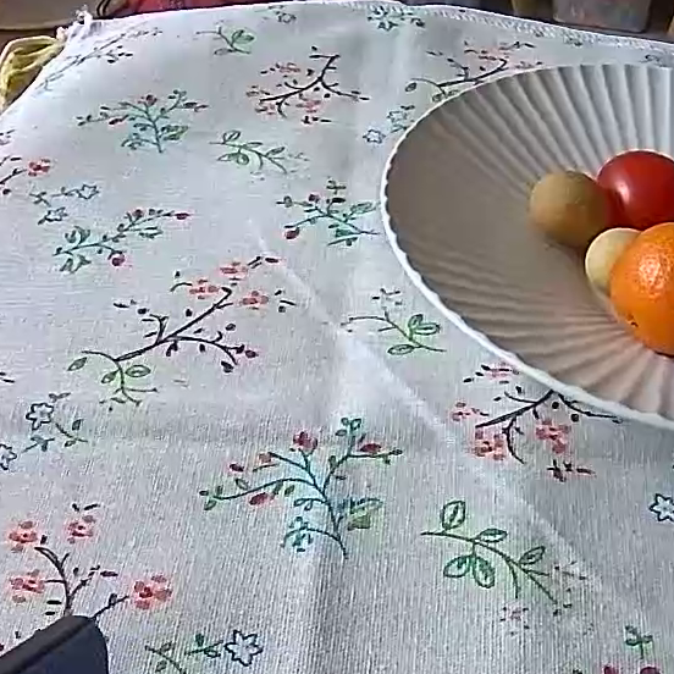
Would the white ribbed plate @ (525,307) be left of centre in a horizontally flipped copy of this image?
yes

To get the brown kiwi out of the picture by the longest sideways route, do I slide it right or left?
left

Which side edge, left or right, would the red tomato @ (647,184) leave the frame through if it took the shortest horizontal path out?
right

